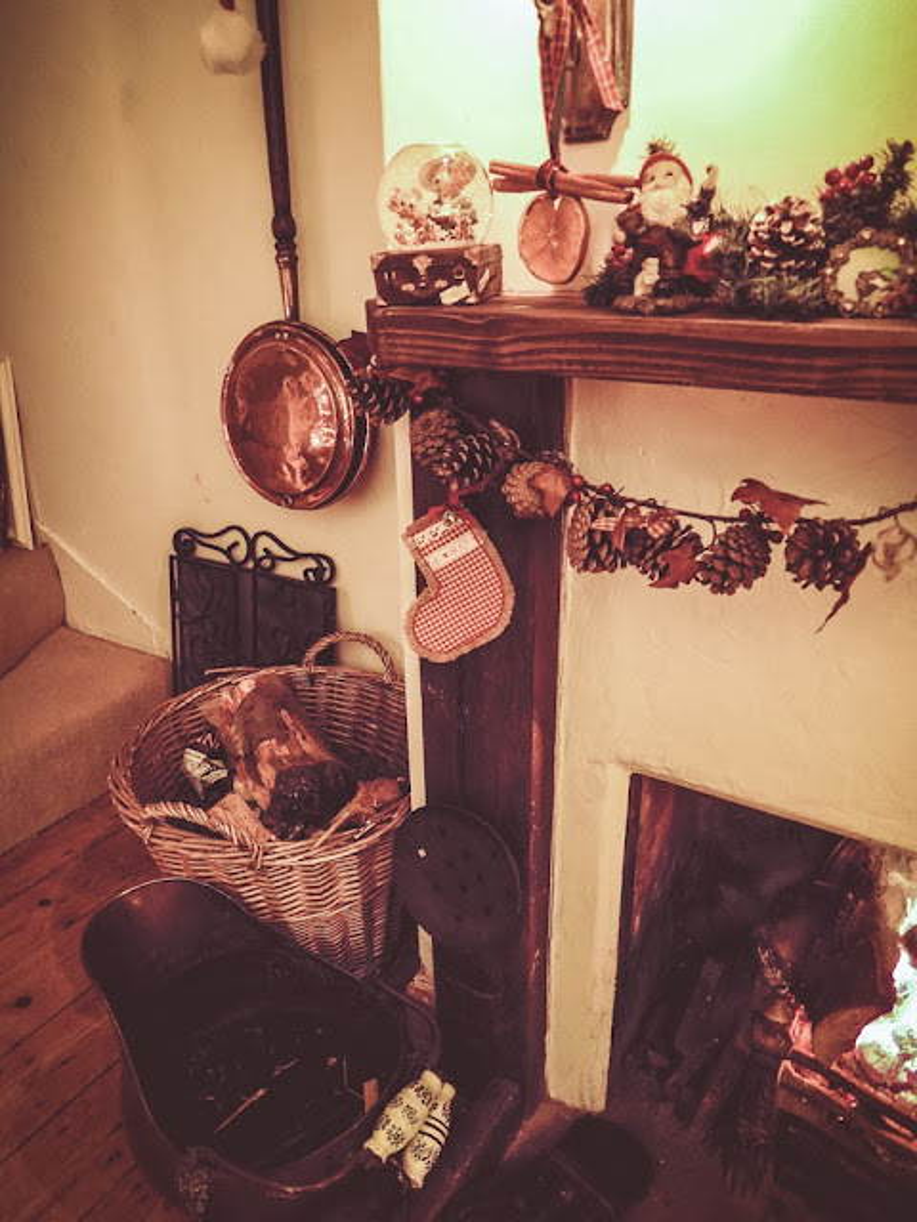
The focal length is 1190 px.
The real-world width of the gingham stocking is close to 8.4 centimetres.
The real-world width of the wicker basket is close to 42.1 centimetres.
The real-world width of the snow globe is close to 9.3 centimetres.
The physical length of the snow globe comes to roughly 14.1 centimetres.
The physical length of the cinnamon stick bundle comes to roughly 12.0 centimetres.
